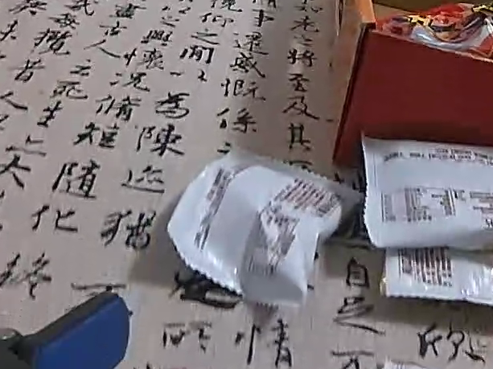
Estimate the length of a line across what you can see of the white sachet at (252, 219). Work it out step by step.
Physical size ≈ 5.4 cm
Endpoints: (188, 186), (316, 253)
Size in the image = √((316 - 188)² + (253 - 186)²) = 144 px
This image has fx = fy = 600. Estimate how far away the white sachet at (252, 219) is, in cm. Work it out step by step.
Distance from the camera = focal length · physical size / size in the image = 600 · 5.4 / 144 = 22.5 cm
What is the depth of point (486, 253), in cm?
22.7
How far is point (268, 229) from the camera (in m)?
0.21
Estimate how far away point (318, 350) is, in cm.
19.2
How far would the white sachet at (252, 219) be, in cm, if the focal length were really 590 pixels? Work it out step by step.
Distance from the camera = focal length · physical size / size in the image = 590 · 5.4 / 144 = 22.1 cm
